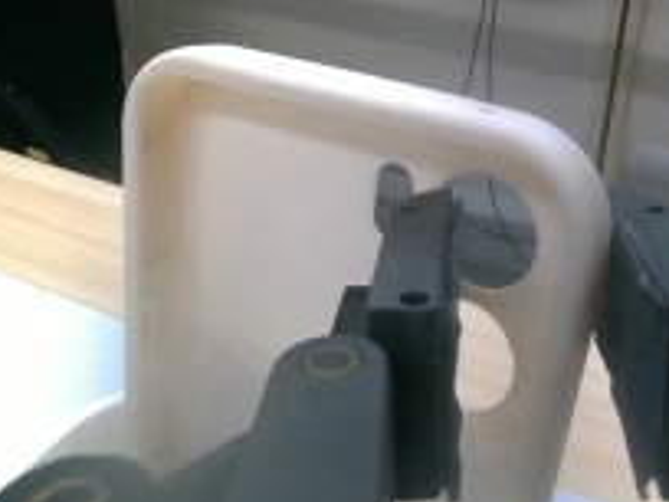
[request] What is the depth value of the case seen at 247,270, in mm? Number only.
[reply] 114
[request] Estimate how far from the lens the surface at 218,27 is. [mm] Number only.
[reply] 1633
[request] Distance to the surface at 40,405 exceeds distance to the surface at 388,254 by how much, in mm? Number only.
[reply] 201
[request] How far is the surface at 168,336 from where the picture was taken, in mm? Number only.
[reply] 130
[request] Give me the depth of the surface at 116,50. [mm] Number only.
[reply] 1329
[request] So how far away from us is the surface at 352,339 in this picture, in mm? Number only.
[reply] 74
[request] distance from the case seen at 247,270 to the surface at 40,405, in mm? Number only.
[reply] 201
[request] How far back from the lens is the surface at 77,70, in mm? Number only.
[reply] 1407
